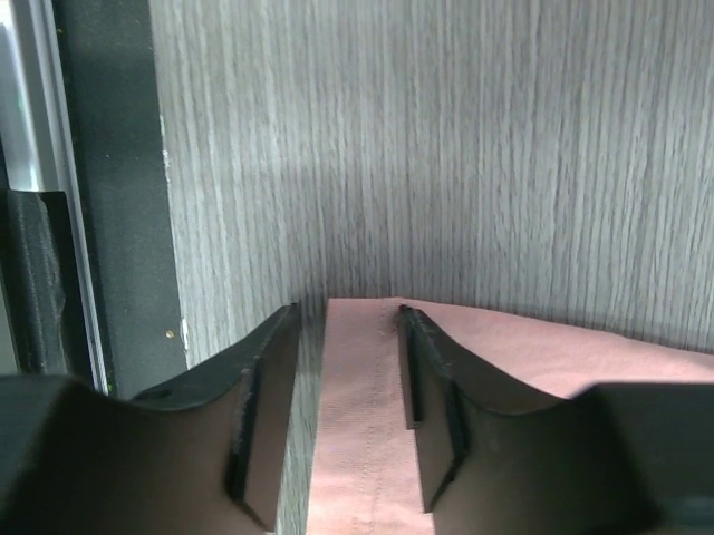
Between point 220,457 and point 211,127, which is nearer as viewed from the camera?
point 220,457

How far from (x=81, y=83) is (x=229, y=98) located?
52 mm

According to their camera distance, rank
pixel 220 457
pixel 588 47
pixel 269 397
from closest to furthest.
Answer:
1. pixel 220 457
2. pixel 269 397
3. pixel 588 47

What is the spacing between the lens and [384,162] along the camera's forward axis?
14.2 centimetres

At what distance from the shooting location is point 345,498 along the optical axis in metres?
0.163

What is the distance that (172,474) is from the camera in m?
0.056

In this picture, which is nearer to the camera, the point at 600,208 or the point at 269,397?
the point at 269,397

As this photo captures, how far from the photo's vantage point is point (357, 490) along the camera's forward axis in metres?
0.163

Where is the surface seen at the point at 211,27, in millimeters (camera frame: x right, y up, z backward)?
(-45, 74, -133)

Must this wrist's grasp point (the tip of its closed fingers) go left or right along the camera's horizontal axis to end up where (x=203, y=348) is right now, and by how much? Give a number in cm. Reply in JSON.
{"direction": "left", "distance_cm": 5.2}

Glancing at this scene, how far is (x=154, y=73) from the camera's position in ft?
0.468

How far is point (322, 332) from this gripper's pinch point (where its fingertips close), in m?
0.011

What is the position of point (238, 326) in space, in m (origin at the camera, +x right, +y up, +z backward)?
(-0.042, -0.021, -0.153)

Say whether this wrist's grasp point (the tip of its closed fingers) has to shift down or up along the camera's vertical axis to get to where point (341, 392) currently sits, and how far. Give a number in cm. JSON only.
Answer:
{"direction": "down", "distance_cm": 2.7}

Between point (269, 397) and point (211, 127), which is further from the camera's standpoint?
point (211, 127)

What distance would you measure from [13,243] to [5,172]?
0.023m

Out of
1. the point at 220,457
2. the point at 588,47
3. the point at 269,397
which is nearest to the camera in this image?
the point at 220,457

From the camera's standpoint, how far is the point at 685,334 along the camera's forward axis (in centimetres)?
15.7

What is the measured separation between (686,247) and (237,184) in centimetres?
15.5

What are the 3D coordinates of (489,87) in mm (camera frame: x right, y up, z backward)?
(42, 57, -138)

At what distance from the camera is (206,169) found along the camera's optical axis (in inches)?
5.58

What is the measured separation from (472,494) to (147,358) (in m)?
0.137

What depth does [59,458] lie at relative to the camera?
1.40 inches

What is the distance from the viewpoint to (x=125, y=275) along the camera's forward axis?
15.7cm

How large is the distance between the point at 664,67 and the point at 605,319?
0.085 m

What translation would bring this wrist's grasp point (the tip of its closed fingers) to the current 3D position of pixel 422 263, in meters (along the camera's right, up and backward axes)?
(0.024, 0.019, 0.000)
